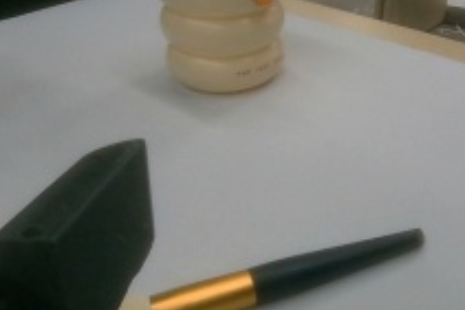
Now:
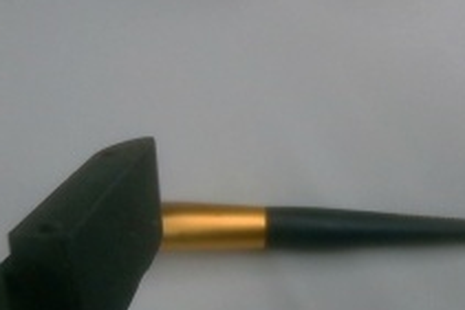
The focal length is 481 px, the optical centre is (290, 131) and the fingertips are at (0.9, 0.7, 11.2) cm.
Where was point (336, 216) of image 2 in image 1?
[307, 258]
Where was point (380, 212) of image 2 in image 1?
[337, 246]
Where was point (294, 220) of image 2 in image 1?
[275, 271]
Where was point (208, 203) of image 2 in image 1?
[199, 280]
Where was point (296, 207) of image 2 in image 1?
[273, 261]
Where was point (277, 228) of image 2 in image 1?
[262, 282]
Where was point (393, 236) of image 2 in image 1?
[356, 260]
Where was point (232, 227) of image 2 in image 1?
[226, 291]
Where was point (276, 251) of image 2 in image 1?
[266, 303]
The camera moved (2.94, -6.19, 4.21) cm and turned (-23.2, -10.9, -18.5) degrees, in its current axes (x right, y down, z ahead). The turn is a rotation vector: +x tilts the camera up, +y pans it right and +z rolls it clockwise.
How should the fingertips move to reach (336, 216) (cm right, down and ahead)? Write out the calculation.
Same point in image 1: (307, 258)
Lens distortion: small
Without the rotation = (307, 258) rotated by (23.2, 10.9, 18.5) degrees = (388, 77)
Parallax in y = 77 - 216 = -139 px
Pixels from centre = 77 - 131 = -54 px
Depth = (focal length * move down - pixels from centre * move ahead) / parallax = (481 * (-6.19) - (-54) * 4.21) / (-139) = (-2977.39 - (-227.34)) / (-139) = -2750.05 / (-139) = 19.8 cm
Right of the camera = (x - centre x) * depth / focal length = (336 - 290) * 19.8 / 481 = 1.9 cm
Down from the camera = (y - centre y) * depth / focal length = (216 - 131) * 19.8 / 481 = 3.5 cm
Offset = (right, down, depth) - fingertips = (1.9, 3.5, 19.8) - (0.9, 0.7, 11.2) = (1.0, 2.8, 8.6) cm
Between the fingers? no
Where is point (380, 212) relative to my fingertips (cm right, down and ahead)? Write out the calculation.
Same point in image 1: (337, 246)
Lens distortion: small
Without the rotation = (337, 246) rotated by (23.2, 10.9, 18.5) degrees = (422, 76)
Parallax in y = 76 - 212 = -136 px
Pixels from centre = 76 - 131 = -55 px
Depth = (focal length * move down - pixels from centre * move ahead) / parallax = (481 * (-6.19) - (-55) * 4.21) / (-136) = (-2977.39 - (-231.55)) / (-136) = -2745.84 / (-136) = 20.2 cm
Right of the camera = (x - centre x) * depth / focal length = (380 - 290) * 20.2 / 481 = 3.8 cm
Down from the camera = (y - centre y) * depth / focal length = (212 - 131) * 20.2 / 481 = 3.4 cm
Offset = (right, down, depth) - fingertips = (3.8, 3.4, 20.2) - (0.9, 0.7, 11.2) = (2.9, 2.7, 9.0) cm
Between the fingers? no
